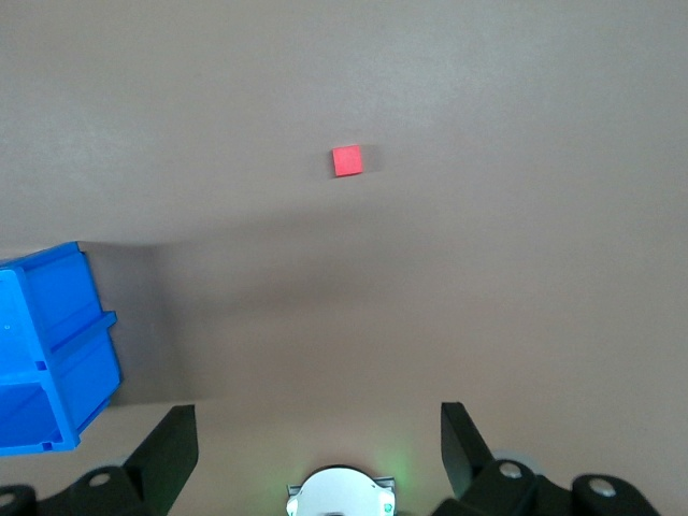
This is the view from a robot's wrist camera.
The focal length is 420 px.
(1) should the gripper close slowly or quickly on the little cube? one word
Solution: Slowly
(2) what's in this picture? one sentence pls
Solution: A small red cube sits on a plain grey-beige surface with a blue plastic bin at the left edge, and black gripper fingers and a white rounded part show along the bottom.
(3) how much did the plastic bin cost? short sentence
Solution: I can't tell the bin's price from a photo.
(4) Is distance camera to the bin at [48, 348] smaller than 100 cm? Reply YES or NO.
Solution: YES
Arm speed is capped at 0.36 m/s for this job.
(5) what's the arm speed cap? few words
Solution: 0.36 m/s
